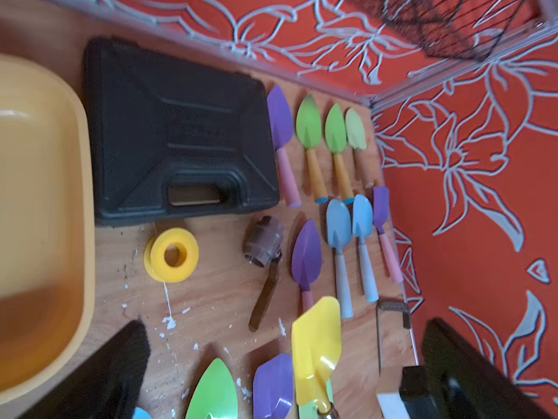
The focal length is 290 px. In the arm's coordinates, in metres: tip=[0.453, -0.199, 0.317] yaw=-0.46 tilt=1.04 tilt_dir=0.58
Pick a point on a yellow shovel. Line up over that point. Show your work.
Yellow shovel: at (317, 327)
Going straight down, the gripper lands at: (101, 303)
Offset right in the image ≈ 0.181 m
Offset up in the image ≈ -0.023 m
Image right, in the arm's axes = (cos(yaw), sin(yaw)) = (cos(-0.46), sin(-0.46)) = (0.896, -0.444)
Image up, in the arm's axes = (-sin(yaw), cos(yaw)) = (0.444, 0.896)
Move = offset right * image right + offset up * image up = 0.181 * (0.896, -0.444) + (-0.023) * (0.444, 0.896) = (0.152, -0.101) m
New position = tip + move = (0.453, -0.199) + (0.152, -0.101) = (0.605, -0.300) m
Distance to move = sqrt(0.152^2 + (-0.101)^2) = 0.182 m
Lined up already (within 0.02 m)? 0.182 >= 0.02, so no
